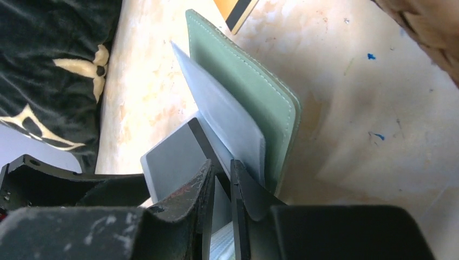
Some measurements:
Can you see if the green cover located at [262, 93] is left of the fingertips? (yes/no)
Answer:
No.
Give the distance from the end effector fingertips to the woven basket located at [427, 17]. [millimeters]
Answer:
Around 117 millimeters.
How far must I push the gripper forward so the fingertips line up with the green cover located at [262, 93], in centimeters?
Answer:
Around 0.7 centimeters.
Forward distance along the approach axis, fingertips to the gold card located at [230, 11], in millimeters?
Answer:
Around 103 millimeters.
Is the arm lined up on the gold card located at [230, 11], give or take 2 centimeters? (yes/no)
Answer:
No.
